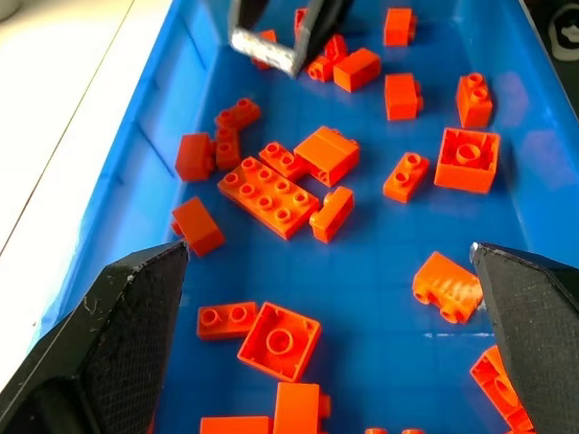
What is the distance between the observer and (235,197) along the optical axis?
242 millimetres

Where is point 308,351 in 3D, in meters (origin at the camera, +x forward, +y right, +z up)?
(0.183, 0.009, -0.060)

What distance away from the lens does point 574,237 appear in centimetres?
16.6

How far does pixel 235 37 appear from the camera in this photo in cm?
25.9

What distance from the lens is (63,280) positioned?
170 mm

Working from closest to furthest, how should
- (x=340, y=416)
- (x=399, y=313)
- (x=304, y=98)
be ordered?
(x=340, y=416)
(x=399, y=313)
(x=304, y=98)

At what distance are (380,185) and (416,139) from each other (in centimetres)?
4.3

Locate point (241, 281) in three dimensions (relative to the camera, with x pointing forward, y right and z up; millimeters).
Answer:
(219, -25, -34)

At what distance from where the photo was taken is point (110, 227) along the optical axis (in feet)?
0.641

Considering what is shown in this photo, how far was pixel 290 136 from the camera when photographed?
275 mm

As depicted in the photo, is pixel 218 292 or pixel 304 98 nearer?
pixel 218 292

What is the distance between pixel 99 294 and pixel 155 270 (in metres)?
0.013

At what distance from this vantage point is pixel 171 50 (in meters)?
0.273

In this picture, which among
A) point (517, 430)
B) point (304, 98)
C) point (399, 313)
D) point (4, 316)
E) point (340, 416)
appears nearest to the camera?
point (517, 430)

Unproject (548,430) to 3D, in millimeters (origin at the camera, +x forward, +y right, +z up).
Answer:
(68, 44, -36)

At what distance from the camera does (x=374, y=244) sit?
8.65 inches

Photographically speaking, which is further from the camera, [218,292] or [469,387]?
[218,292]

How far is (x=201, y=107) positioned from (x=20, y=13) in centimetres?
31.1

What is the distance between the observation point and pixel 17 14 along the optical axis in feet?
1.493

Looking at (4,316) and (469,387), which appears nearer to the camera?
(469,387)

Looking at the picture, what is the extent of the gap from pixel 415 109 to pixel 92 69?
281 millimetres

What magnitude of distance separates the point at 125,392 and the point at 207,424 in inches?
4.54

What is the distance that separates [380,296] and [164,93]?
0.176 m
